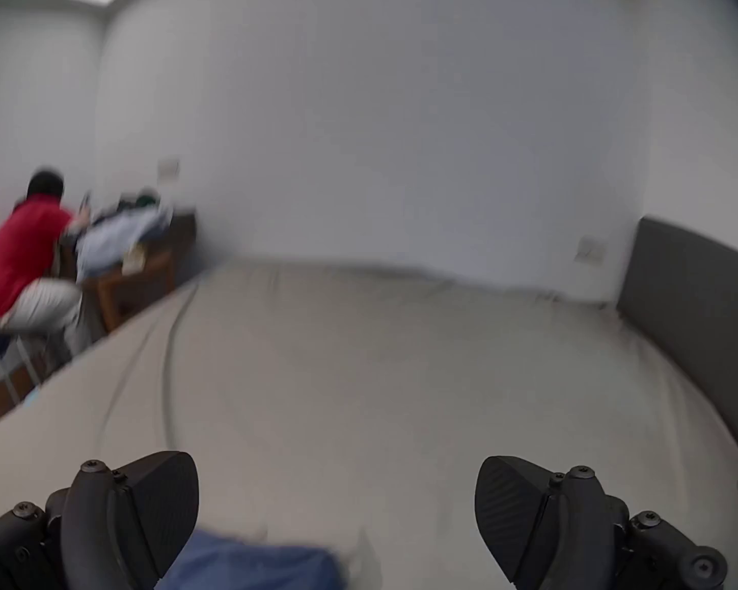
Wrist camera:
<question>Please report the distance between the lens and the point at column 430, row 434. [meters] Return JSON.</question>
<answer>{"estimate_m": 0.493}</answer>
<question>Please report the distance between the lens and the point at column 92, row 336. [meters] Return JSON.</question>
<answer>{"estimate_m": 0.944}</answer>
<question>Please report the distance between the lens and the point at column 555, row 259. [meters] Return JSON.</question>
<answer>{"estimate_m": 1.199}</answer>
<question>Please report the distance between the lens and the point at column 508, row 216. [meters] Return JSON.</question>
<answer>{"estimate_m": 1.171}</answer>
